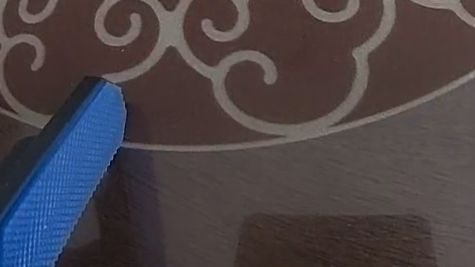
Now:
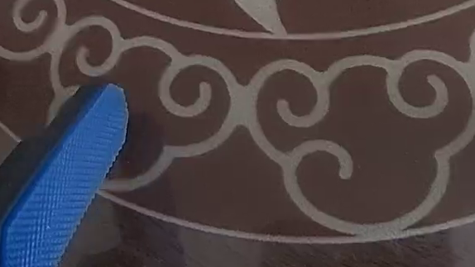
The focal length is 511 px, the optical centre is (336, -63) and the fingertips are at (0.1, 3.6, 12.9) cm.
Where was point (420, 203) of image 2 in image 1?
[344, 100]
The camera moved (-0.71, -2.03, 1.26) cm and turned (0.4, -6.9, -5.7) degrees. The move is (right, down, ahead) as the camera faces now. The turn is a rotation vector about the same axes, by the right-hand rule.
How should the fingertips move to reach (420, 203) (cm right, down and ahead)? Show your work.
Same point in image 1: (344, 100)
Lens distortion: too large to triangulate
Estimated depth ≈ 10.4 cm
Right of the camera ≈ 1.9 cm
Down from the camera ≈ 6.1 cm
From the fingertips = (right, down, depth) - fingertips = (1.9, 6.1, 10.4) - (0.1, 3.6, 12.9) = (1.8, 2.5, -2.5) cm
If I closed now, would that point be between the fingertips? maybe
